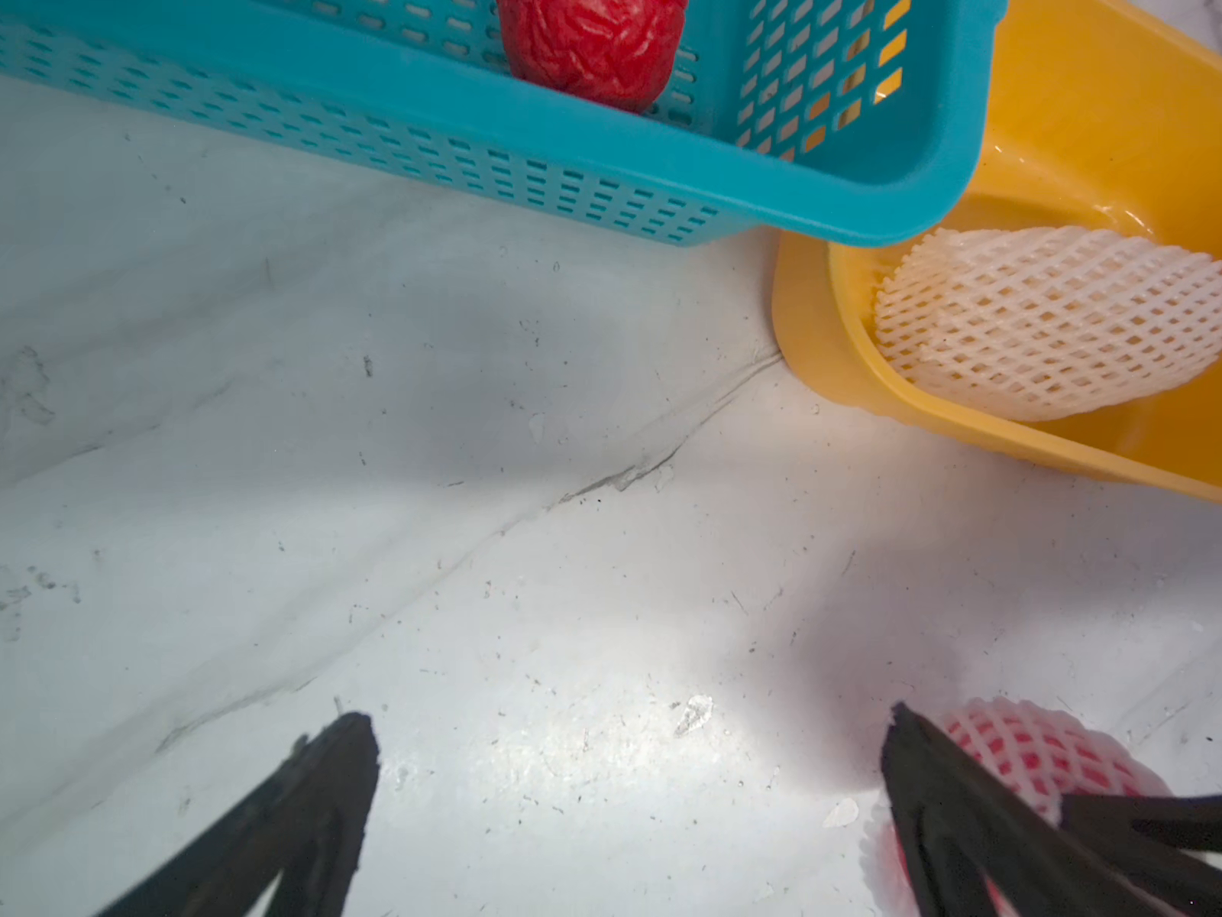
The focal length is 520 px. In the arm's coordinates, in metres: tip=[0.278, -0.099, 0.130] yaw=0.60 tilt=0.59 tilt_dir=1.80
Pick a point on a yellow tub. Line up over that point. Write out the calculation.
Yellow tub: at (1136, 138)
Spot straight below the gripper: (571, 611)
Gap right in the image ≈ 0.254 m
Gap up in the image ≈ 0.197 m
Image right, in the arm's axes = (cos(yaw), sin(yaw)) = (cos(0.60), sin(0.60)) = (0.825, 0.565)
Image up, in the arm's axes = (-sin(yaw), cos(yaw)) = (-0.565, 0.825)
Move = gap right × image right + gap up × image up = 0.254 × (0.825, 0.565) + 0.197 × (-0.565, 0.825) = (0.098, 0.306) m
Target = tip + move = (0.278, -0.099) + (0.098, 0.306) = (0.376, 0.207) m
Distance to move = √(0.098² + 0.306²) = 0.321 m
Already lined up (within 0.02 m)? 0.321 ≥ 0.02, so no
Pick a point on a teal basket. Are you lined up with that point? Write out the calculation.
Teal basket: at (816, 122)
Spot straight below the gripper: (571, 611)
Gap right in the image ≈ 0.070 m
Gap up in the image ≈ 0.156 m
Image right, in the arm's axes = (cos(yaw), sin(yaw)) = (cos(0.60), sin(0.60)) = (0.825, 0.565)
Image up, in the arm's axes = (-sin(yaw), cos(yaw)) = (-0.565, 0.825)
Move = gap right × image right + gap up × image up = 0.070 × (0.825, 0.565) + 0.156 × (-0.565, 0.825) = (-0.030, 0.168) m
Target = tip + move = (0.278, -0.099) + (-0.030, 0.168) = (0.248, 0.069) m
Distance to move = √((-0.030)² + 0.168²) = 0.171 m
Lined up (within 0.02 m)? 0.171 ≥ 0.02, so no
